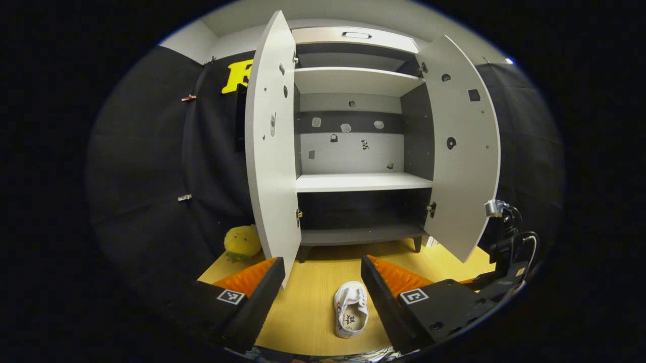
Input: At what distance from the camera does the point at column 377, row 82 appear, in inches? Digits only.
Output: 19.5
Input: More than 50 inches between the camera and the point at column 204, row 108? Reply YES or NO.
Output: NO
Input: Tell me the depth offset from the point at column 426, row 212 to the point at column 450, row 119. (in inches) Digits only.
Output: -6.1
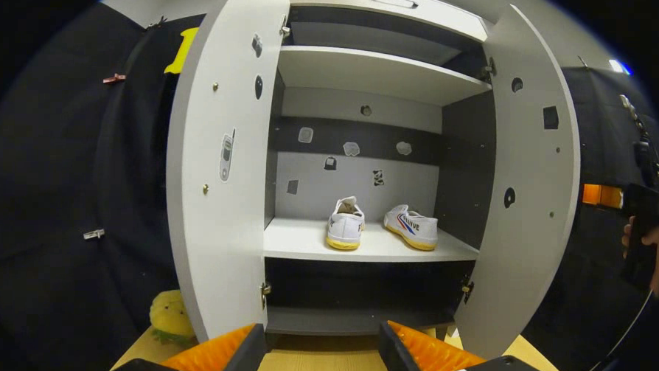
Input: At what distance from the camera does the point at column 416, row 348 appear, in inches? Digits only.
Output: 3.6
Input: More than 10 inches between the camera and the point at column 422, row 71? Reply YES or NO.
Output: YES
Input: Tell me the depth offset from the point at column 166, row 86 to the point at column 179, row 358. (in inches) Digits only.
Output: -22.8
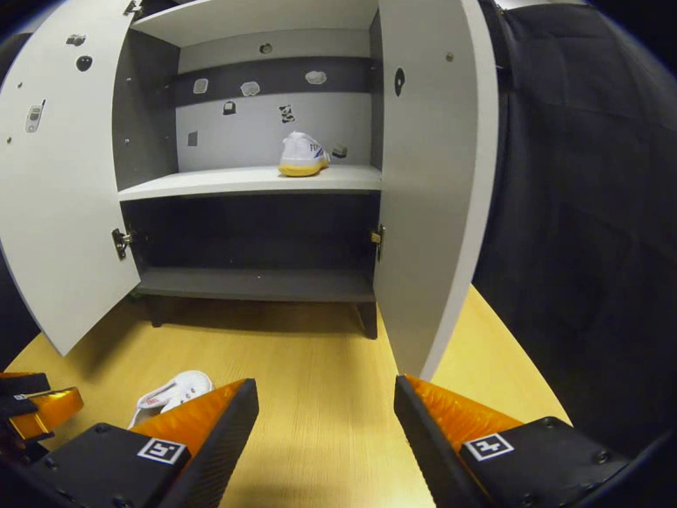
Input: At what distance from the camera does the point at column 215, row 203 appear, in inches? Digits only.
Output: 26.7
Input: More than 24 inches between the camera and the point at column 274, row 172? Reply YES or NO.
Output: NO
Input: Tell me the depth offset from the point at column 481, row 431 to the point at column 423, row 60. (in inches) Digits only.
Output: 4.2
